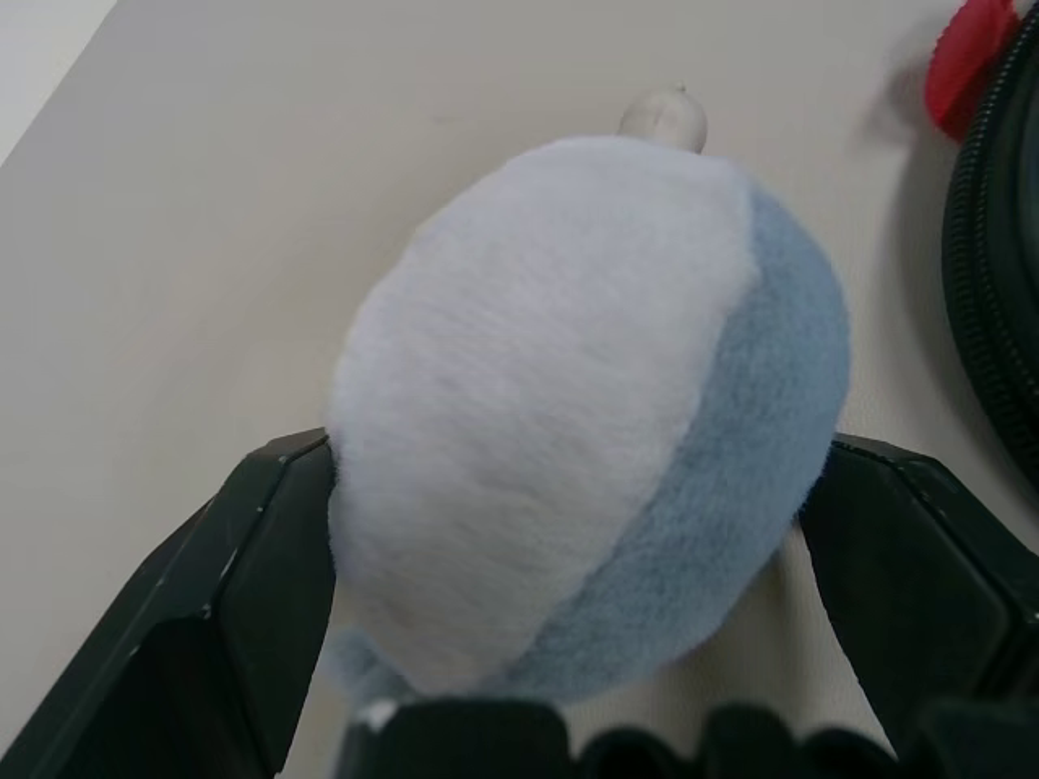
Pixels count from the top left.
(1) How much jaw opening does the small grey rounded pouch require?
Solution: 7.4cm.
(2) I want to know how far the small grey rounded pouch is from the camera.
Solution: 7.2cm.
